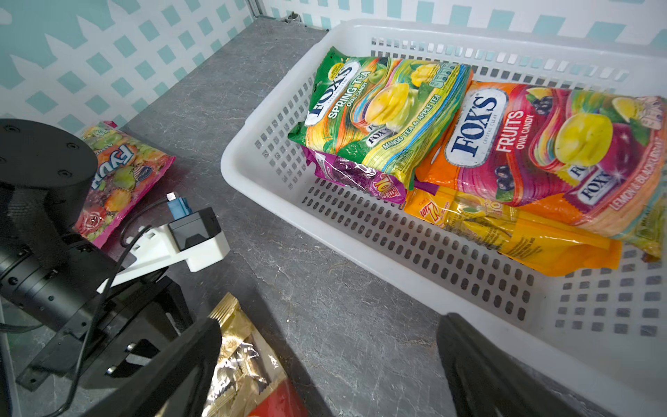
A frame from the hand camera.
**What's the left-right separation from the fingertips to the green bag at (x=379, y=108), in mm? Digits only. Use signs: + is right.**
+50

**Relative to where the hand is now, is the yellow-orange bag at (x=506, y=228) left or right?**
right

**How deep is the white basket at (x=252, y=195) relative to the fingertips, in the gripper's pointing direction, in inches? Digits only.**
4.9

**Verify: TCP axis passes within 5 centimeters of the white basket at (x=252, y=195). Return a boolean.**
False

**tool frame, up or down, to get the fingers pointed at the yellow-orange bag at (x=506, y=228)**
down

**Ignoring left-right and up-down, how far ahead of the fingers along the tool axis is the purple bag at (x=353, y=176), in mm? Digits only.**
181

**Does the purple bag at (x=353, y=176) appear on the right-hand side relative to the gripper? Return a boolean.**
True

